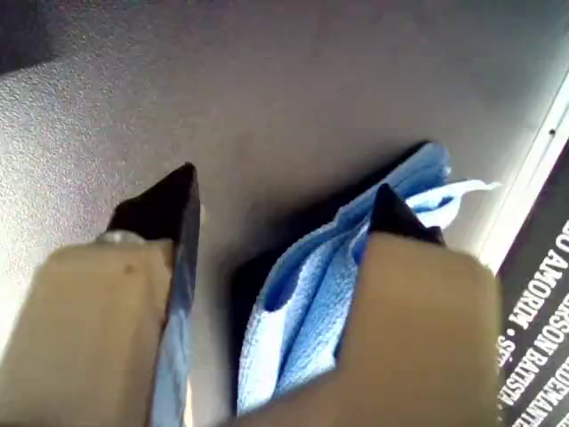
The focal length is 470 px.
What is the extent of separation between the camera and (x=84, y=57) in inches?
3.47

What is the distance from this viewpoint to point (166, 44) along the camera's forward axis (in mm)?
99

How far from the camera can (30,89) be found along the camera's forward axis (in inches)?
3.42

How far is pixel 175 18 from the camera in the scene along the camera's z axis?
0.326 ft

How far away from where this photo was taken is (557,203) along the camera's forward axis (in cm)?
56.3

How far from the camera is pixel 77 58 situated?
0.287 ft

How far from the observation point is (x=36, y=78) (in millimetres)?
86

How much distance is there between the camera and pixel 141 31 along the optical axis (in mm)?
95

